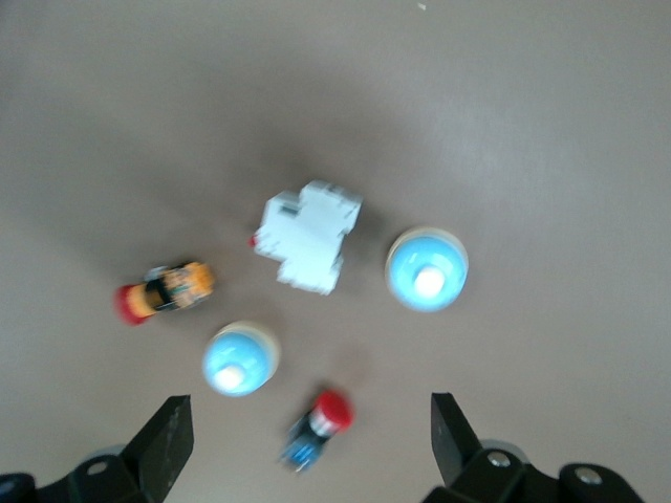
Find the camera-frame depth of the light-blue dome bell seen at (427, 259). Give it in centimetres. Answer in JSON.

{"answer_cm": 29.9}

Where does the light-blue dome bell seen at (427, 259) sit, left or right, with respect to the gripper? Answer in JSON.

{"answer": "right"}

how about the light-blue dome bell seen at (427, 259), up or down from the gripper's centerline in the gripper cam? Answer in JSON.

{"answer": "up"}

